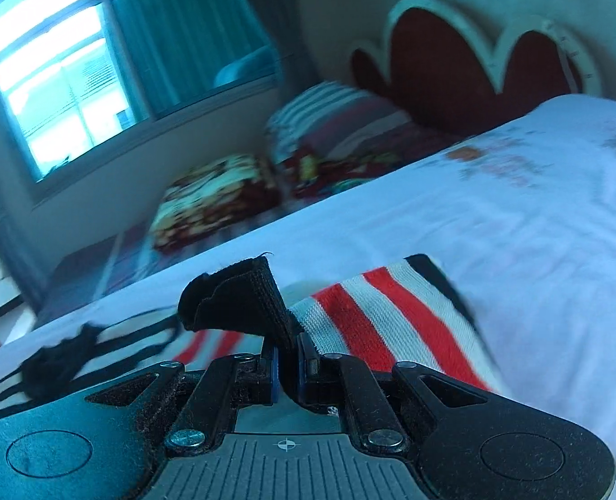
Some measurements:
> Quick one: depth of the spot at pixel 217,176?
127.8 centimetres
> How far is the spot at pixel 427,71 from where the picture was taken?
116.7 centimetres
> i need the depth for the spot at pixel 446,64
104.9 centimetres
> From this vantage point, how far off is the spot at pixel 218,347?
26.3 centimetres
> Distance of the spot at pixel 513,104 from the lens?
86.0 centimetres
